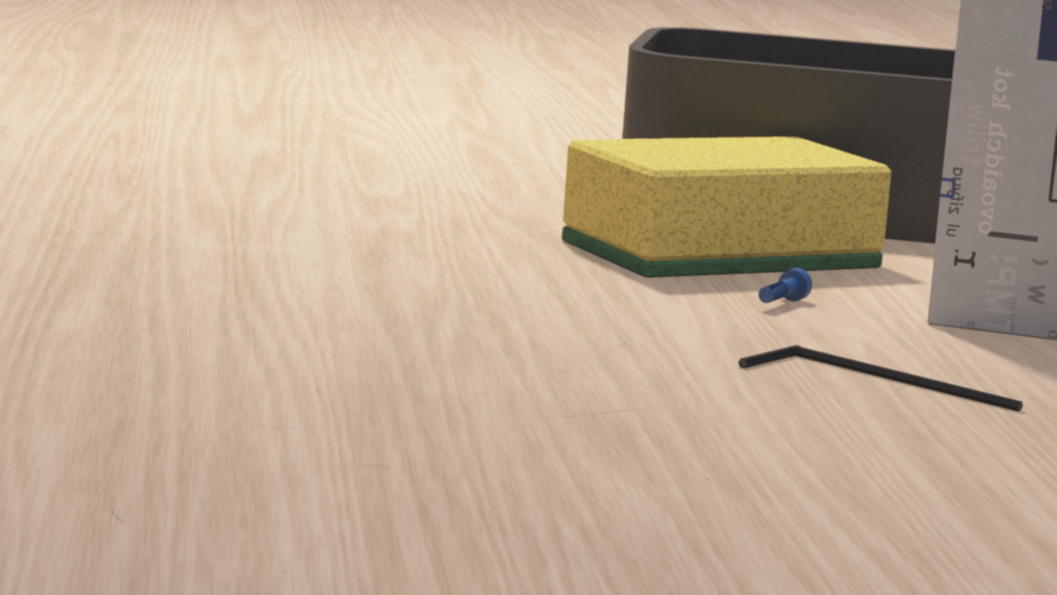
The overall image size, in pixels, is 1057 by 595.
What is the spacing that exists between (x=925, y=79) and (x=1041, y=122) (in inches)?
6.33

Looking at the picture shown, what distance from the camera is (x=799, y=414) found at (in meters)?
0.75

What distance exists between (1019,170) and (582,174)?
0.18 m

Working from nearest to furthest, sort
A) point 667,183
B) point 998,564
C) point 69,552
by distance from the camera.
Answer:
1. point 69,552
2. point 998,564
3. point 667,183

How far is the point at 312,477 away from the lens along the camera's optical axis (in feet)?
2.15

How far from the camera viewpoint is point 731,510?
2.143 ft

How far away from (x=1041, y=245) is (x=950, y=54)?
0.27 m

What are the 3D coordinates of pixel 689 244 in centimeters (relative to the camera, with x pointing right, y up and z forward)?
(5.9, 1.9, 93.0)

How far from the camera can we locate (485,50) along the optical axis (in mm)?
1537

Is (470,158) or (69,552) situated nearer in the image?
(69,552)

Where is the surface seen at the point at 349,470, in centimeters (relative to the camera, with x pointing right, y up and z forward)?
(-4.7, -4.5, 66.6)

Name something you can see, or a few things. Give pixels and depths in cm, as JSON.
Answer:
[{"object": "hex key", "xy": [881, 374], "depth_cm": 80.1}]

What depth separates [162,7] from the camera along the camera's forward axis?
5.399 feet

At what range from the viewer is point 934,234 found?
40.43 inches

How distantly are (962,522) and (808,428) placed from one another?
8.9cm

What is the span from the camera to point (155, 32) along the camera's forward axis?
1.52 metres

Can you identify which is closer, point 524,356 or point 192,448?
point 192,448

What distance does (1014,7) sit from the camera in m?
0.85
